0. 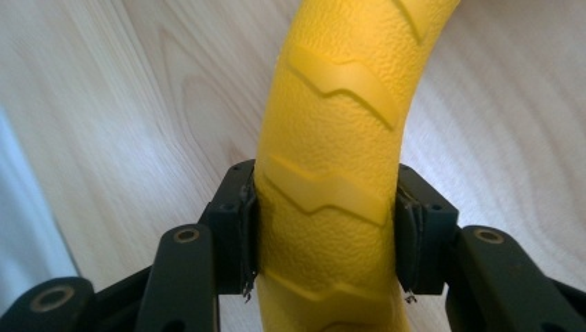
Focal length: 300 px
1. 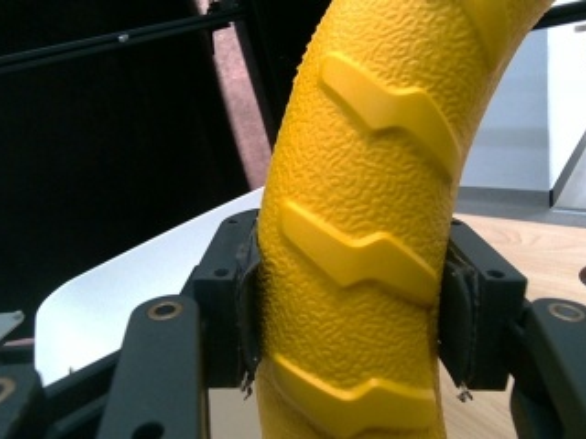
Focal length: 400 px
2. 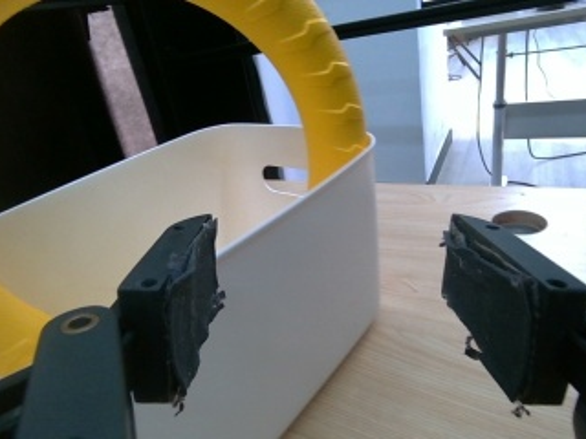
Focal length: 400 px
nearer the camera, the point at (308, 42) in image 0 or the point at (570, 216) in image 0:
point at (308, 42) in image 0
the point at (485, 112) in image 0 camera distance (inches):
5.0
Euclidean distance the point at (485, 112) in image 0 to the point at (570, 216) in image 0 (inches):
2.1
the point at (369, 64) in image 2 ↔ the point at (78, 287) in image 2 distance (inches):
59.7
